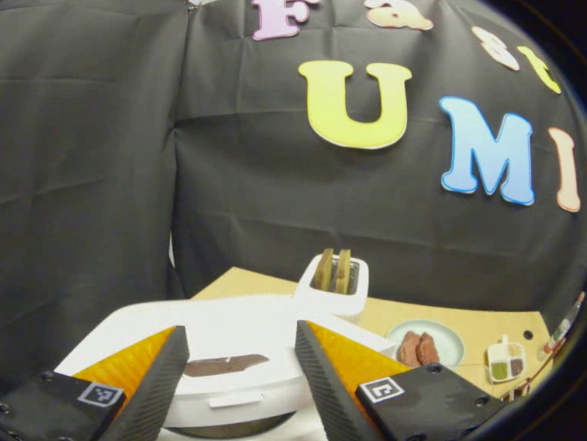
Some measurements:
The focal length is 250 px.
Can you tell how far the point at (x=418, y=227) is from the camera? Answer: 68.3 centimeters
Seen from the camera, which is farther off, the chopstick holder at (x=333, y=289) or the point at (x=314, y=158)? Answer: the point at (x=314, y=158)
Relative to the camera, is the point at (x=59, y=128) nearer than the point at (x=164, y=117)? Answer: yes
